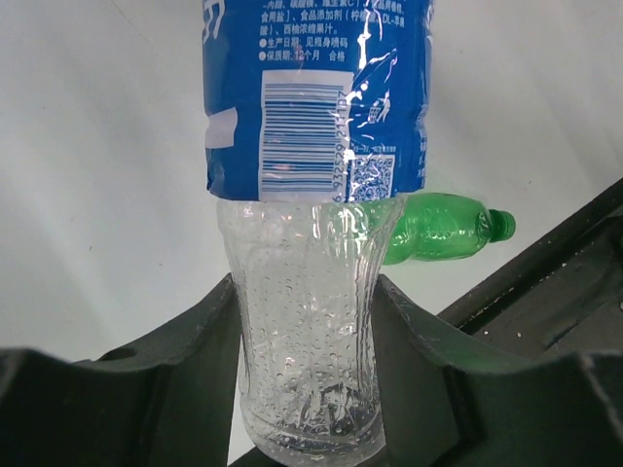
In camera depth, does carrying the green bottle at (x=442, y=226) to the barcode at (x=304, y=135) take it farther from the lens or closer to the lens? closer
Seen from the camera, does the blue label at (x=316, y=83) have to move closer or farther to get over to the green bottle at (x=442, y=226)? farther
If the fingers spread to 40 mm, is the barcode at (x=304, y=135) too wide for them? No
